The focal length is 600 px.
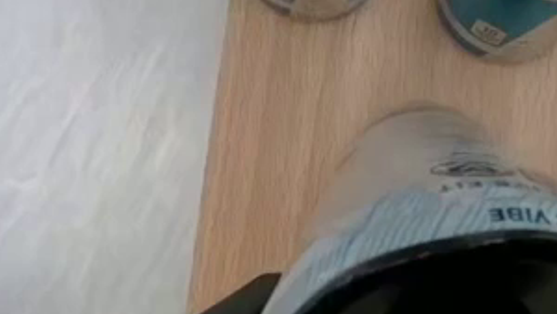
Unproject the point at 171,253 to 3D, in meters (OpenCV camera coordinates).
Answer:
(-0.044, 0.042, 0.269)

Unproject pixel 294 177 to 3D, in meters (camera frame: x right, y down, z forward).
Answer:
(0.007, 0.008, 0.222)

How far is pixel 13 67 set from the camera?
0.940 feet

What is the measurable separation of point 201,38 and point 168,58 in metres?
0.017

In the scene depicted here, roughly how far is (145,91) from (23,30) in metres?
0.058

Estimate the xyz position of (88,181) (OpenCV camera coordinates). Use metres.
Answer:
(-0.079, 0.011, 0.277)

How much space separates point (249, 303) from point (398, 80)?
0.148 meters

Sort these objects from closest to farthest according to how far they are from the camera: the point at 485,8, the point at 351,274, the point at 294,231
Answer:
the point at 351,274, the point at 485,8, the point at 294,231

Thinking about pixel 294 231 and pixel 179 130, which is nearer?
pixel 294 231

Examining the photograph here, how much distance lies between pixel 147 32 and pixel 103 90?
0.031m

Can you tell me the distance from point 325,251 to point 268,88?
0.155 m

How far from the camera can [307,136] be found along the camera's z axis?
0.732ft

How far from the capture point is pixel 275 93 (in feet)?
0.743

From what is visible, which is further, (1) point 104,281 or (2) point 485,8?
(1) point 104,281

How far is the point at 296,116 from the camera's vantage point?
0.225 meters

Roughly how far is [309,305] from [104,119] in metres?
0.227

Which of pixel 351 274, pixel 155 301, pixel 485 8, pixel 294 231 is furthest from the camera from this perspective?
pixel 155 301

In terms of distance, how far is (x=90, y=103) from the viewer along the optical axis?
281 millimetres

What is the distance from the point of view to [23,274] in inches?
10.83

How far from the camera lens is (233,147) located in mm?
226

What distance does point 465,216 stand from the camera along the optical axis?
6.9 cm

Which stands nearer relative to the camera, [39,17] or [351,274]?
[351,274]

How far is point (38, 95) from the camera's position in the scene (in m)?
0.284
